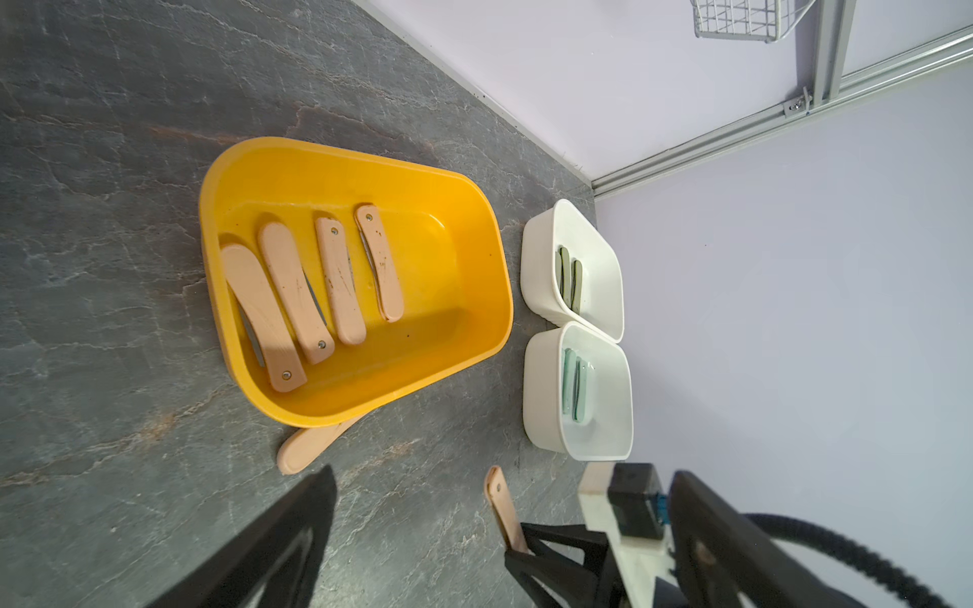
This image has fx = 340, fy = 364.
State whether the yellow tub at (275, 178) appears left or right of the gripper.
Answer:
Left.
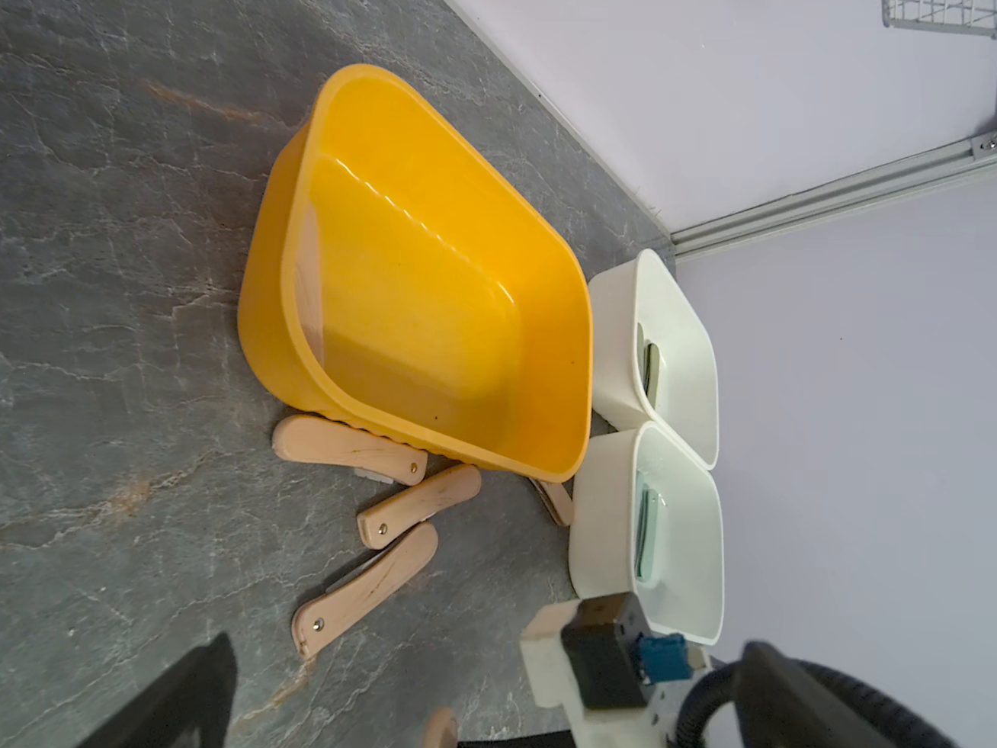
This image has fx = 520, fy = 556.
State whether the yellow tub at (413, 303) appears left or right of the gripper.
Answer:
Left.
